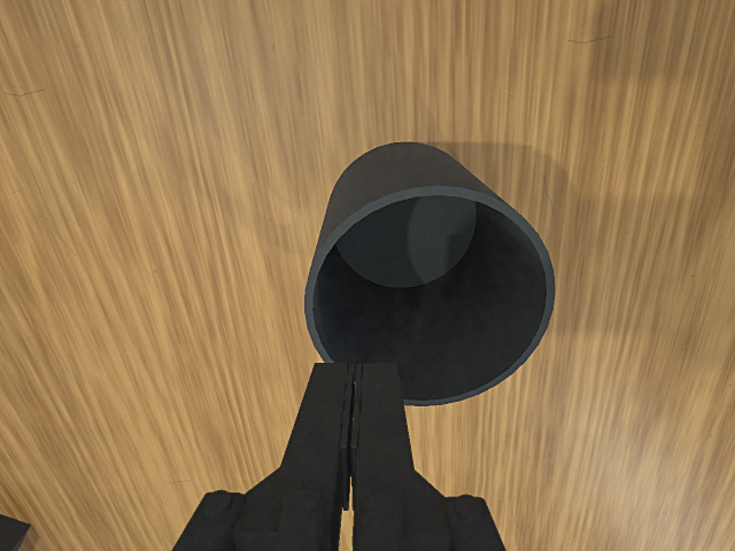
Estimate the distance between the camera and the mug at (426,276).
A) 10.1 inches
B) 20.1 inches
=> A)
Tell me how far into the scene the point at (540,521) sits, measured from the camera.
A) 8.8 inches
B) 5.5 inches
C) 14.2 inches
=> C)
In this picture, how far from the camera is the point at (407,66)?
A) 8.3 inches
B) 4.5 inches
C) 28.4 inches
D) 15.3 inches
=> A)
Tell me the distance from the viewpoint to the point at (538,449).
A) 21.5 inches
B) 7.5 inches
C) 12.7 inches
=> C)
Quick one: the point at (144,424) nearer the lens than the point at (115,256)?
A) Yes
B) No
=> B)
Please tell me the depth of the point at (654,389) as seen from the camera.
A) 3.1 inches
B) 11.8 inches
C) 6.0 inches
D) 1.6 inches
=> B)
Depth estimate for the point at (208,279), please.
A) 10.2 inches
B) 14.8 inches
=> A)
